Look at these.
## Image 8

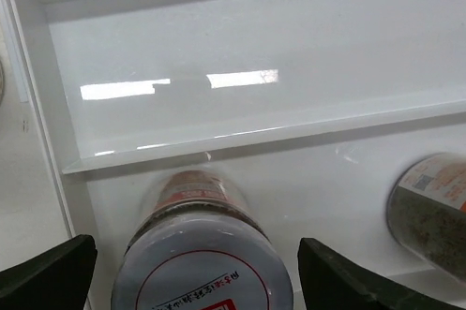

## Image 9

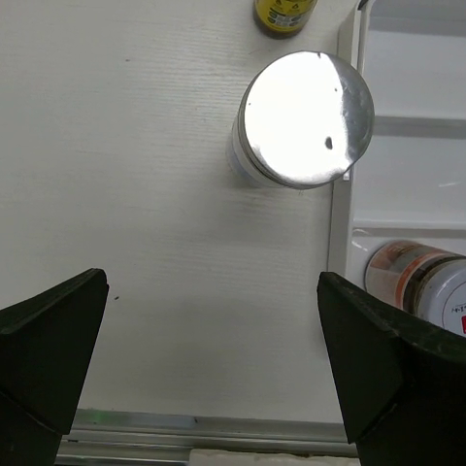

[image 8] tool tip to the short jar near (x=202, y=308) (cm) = 3.3
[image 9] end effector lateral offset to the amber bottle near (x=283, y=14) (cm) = right by 4.5
